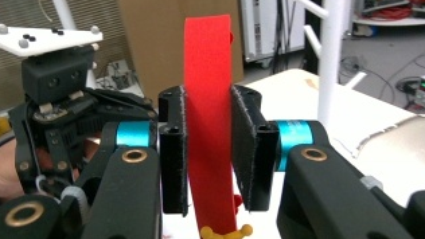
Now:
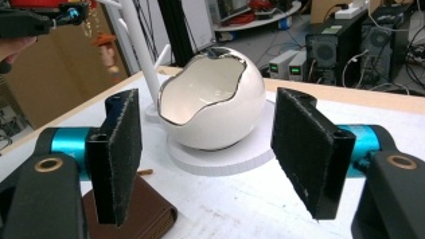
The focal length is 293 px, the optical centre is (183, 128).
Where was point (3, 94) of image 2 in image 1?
[121, 46]
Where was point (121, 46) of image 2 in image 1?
[244, 25]
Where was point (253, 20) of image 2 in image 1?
[407, 17]
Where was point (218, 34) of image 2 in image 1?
[355, 26]
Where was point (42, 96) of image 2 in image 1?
[155, 58]
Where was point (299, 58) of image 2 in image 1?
out of view
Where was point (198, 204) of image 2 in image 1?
out of view
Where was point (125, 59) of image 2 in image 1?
[244, 37]
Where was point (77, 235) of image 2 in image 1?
on the gripper
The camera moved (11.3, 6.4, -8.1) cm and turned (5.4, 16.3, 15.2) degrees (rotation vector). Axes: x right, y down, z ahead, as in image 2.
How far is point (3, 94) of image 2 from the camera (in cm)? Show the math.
Same point in image 1: (121, 46)
Lens distortion: small
Corrected for the turn = (121, 46) rotated by (-5.4, -16.3, -15.2) degrees = (10, 100)
Parallax in x = 10 - 3 = 7 px, too small to triangulate
Estimated depth ≈ 208.8 cm
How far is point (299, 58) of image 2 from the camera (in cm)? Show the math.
Same point in image 1: out of view, so can't triangulate
Estimated depth ≈ 174.3 cm
